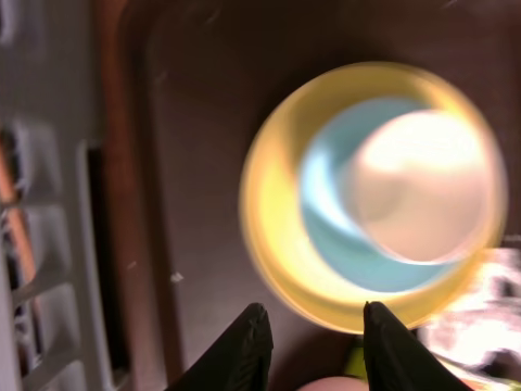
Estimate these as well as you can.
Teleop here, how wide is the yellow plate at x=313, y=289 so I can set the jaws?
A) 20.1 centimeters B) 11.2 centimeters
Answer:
A
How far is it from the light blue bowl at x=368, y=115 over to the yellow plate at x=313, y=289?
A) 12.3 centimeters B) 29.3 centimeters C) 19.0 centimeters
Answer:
A
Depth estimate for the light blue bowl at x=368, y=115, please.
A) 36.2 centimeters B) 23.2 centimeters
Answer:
B
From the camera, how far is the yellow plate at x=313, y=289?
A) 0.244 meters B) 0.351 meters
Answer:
A
